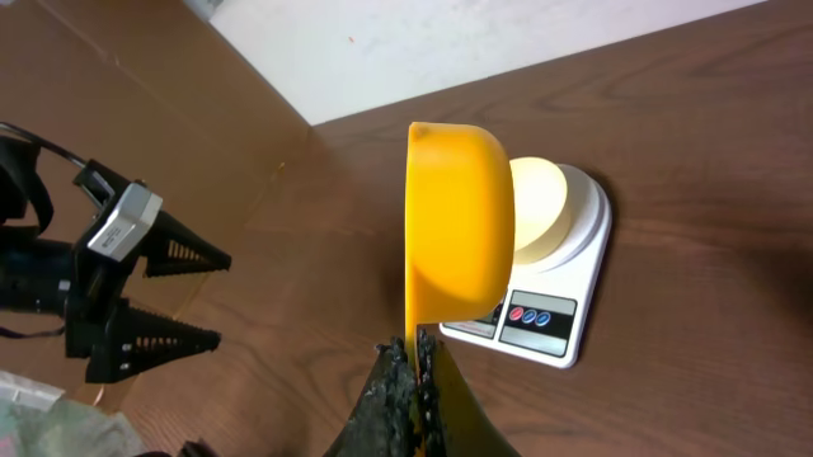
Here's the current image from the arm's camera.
If you stood in front of the camera looking at it, would the scale at 531,329 be on your right?
No.

Placing a thin print of this photo face down on a lightbox and looking down through the paper, which side would the scale at 531,329 appear on: left or right?
Left.

